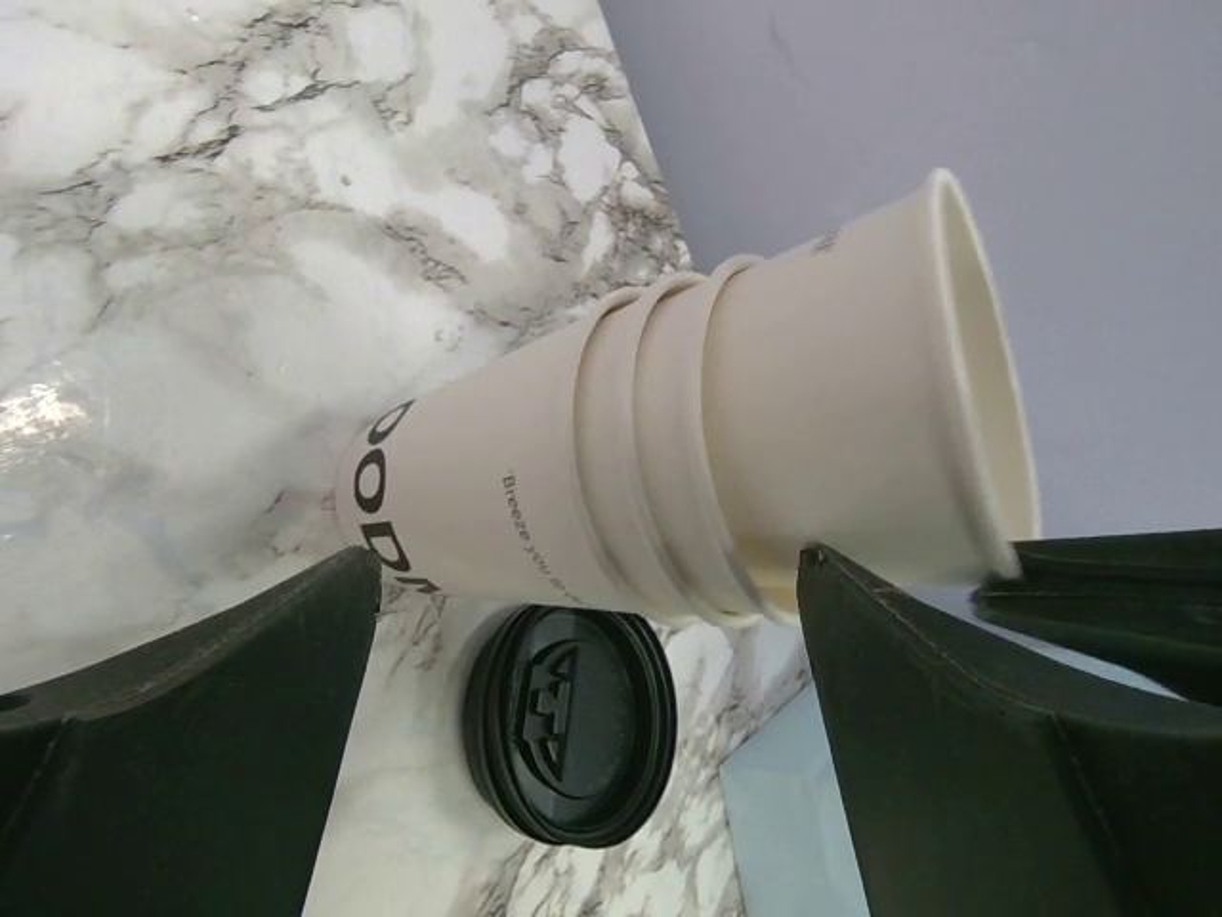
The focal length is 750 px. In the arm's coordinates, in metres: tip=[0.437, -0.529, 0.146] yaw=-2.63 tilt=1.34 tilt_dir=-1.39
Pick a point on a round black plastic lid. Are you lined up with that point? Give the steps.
Round black plastic lid: pixel (569, 721)
Where the gripper would land if lowered straight down: (263, 601)
Error right in the image ≈ 0.116 m
Error up in the image ≈ -0.035 m
Image right, in the arm's axes = (cos(yaw), sin(yaw)) = (cos(-2.63), sin(-2.63)) = (-0.872, -0.490)
Image up, in the arm's axes = (-sin(yaw), cos(yaw)) = (0.490, -0.872)
Move = error right × image right + error up × image up = 0.116 × (-0.872, -0.490) + (-0.035) × (0.490, -0.872) = (-0.118, -0.026) m
New position = tip + move = (0.437, -0.529) + (-0.118, -0.026) = (0.319, -0.555) m
Length of the move = √((-0.118)² + (-0.026)²) = 0.121 m
Lined up (within 0.02 m)? 0.121 ≥ 0.02, so no
